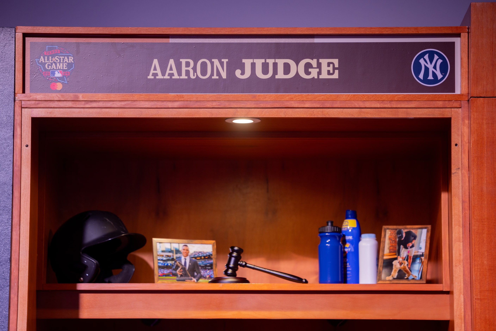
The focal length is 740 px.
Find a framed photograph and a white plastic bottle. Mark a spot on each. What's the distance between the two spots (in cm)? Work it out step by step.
Framed photograph: pixel (184, 260), depth ≈ 231.4 cm
White plastic bottle: pixel (368, 258), depth ≈ 222.4 cm
Gap in the image plane ≈ 56.4 cm
Depth gap = 231.4 − 222.4 = 9.0 cm
Distance = √(gap in the image plane² + depth gap²) = √(56.4² + 9.0²) = 57.1 cm
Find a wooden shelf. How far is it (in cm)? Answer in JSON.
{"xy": [244, 301], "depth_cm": 210.8}
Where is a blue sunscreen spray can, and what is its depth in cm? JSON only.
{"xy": [351, 247], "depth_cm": 226.6}
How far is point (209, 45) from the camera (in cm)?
209.2
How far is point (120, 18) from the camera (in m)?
2.737
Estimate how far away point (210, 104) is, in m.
2.060
